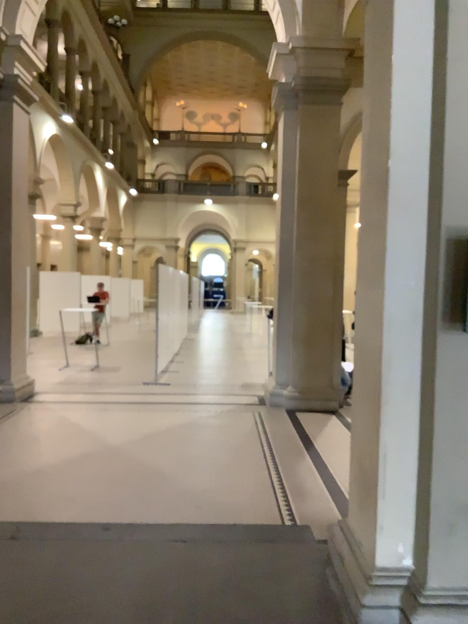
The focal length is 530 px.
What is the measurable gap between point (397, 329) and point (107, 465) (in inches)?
118

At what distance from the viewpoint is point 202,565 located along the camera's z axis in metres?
2.93

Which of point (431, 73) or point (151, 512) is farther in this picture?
point (151, 512)

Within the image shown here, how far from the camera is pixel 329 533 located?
336 cm

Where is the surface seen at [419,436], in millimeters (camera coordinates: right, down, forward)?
(836, 589, 2357)

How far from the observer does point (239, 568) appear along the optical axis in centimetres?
292

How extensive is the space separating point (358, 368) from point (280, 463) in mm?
2067

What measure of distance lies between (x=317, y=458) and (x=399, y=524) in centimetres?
241

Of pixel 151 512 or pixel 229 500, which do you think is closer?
pixel 151 512

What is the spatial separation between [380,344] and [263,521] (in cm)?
172

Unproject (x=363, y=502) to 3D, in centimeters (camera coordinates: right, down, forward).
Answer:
(66, 100, 268)

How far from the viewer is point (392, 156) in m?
2.37

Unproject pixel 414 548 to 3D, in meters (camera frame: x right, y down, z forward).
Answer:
(0.81, 1.09, 2.34)

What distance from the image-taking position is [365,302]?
272cm

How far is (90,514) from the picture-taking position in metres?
3.51

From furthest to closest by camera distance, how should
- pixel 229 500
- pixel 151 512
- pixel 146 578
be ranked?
pixel 229 500, pixel 151 512, pixel 146 578

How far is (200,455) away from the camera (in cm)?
478

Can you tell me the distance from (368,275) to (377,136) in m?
0.68

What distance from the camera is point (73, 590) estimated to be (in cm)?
268

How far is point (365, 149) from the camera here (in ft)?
9.30

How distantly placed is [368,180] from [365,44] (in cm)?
81

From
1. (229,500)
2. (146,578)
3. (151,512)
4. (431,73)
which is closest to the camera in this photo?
(431,73)
